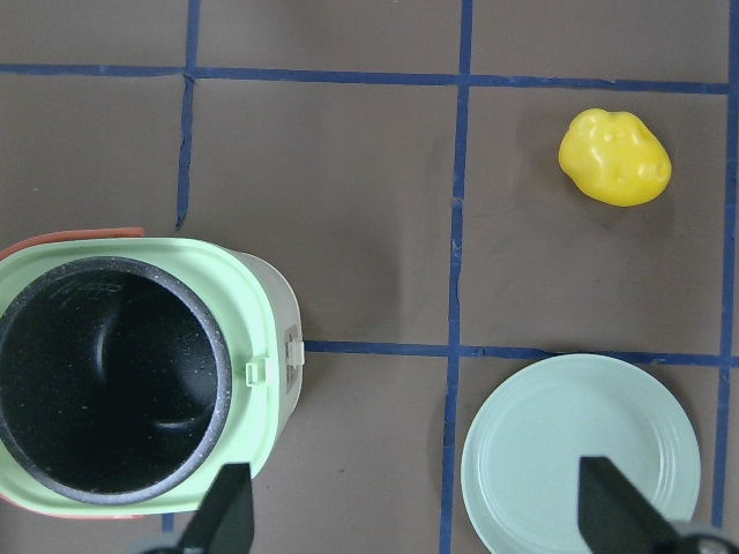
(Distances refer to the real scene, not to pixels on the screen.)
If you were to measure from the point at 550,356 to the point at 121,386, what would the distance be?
1.159 ft

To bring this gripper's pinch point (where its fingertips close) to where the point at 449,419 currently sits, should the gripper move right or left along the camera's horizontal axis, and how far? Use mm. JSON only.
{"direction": "right", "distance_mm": 57}

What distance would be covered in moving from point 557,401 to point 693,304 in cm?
14.9

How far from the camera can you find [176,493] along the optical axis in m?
0.309

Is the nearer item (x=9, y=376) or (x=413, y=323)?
(x=9, y=376)

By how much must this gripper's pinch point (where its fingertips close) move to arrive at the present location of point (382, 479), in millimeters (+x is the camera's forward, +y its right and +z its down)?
(317, -2, 122)

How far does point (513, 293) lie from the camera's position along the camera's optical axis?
1.557 feet

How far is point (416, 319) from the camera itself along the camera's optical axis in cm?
47.6

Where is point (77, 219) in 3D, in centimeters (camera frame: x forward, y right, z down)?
(48.1, -26.3, -5.1)

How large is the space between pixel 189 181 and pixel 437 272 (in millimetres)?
235

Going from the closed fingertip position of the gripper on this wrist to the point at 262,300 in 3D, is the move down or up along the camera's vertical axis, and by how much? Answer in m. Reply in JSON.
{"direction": "up", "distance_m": 0.044}

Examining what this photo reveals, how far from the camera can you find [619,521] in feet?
0.403

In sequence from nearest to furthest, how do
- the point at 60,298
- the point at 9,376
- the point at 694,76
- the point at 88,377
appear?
the point at 9,376
the point at 60,298
the point at 88,377
the point at 694,76

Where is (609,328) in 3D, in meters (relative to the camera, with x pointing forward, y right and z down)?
(0.473, 0.209, 0.045)

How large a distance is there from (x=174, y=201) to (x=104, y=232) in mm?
165

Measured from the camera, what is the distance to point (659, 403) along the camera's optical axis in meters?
0.455

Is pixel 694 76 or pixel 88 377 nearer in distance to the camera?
pixel 88 377

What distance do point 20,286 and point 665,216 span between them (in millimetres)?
492

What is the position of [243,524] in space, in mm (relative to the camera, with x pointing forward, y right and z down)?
(137, -33, 63)

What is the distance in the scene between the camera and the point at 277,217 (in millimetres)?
478

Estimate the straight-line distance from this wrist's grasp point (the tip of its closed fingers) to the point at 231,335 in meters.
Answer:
0.176

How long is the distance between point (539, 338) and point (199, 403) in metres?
0.292

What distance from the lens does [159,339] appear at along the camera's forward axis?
0.423 metres

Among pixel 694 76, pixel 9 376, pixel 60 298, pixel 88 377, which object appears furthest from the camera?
pixel 694 76

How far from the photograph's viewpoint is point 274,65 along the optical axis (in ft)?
1.571

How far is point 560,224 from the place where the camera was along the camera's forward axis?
1.553 feet

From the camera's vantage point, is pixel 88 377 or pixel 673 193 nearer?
pixel 88 377
